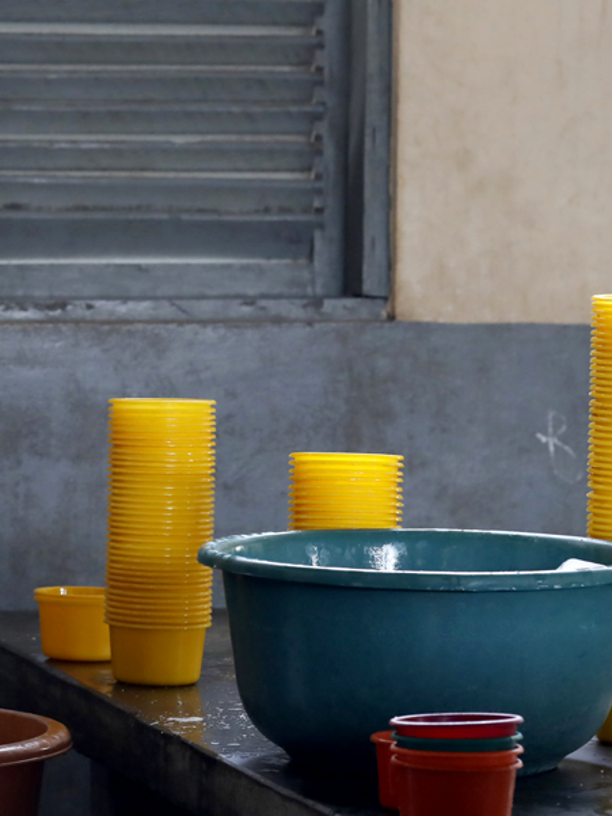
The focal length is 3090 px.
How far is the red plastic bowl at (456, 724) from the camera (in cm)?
377.3
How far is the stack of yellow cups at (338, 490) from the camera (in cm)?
450.9
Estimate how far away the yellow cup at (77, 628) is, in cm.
487.1
